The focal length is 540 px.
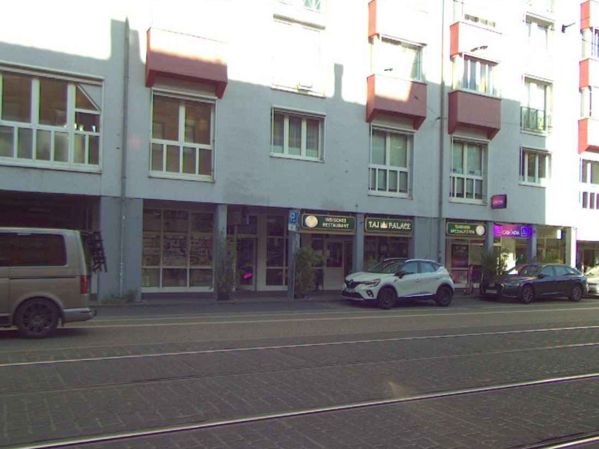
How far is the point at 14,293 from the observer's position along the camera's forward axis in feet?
28.8

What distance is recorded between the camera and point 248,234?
71.1 feet

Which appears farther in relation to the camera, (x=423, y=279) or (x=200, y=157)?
(x=200, y=157)

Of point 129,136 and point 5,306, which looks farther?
point 129,136

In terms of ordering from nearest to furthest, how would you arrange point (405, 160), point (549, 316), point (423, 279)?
point (549, 316), point (423, 279), point (405, 160)

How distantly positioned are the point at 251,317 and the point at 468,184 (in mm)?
14576

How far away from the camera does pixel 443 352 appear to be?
765cm

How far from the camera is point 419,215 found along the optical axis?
866 inches

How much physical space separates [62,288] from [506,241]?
24.9 m

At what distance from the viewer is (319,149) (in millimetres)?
19733

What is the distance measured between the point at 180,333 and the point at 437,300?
12.1 m

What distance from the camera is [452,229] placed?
22.9 metres

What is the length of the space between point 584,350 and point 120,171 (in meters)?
12.7

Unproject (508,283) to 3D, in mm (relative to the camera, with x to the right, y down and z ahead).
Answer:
(7900, 2181, 20905)

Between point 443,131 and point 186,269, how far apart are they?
11.8 metres

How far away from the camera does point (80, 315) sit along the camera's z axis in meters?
9.31

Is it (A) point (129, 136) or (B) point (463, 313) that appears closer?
(B) point (463, 313)

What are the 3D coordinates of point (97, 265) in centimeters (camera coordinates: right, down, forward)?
(-366, 71, 948)

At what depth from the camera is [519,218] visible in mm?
24978

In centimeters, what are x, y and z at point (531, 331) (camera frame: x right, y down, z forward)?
(426, 190, 1017)

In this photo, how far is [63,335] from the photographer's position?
8743 mm

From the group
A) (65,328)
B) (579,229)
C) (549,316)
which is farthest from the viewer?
(579,229)

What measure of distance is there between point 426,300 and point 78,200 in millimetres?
13783
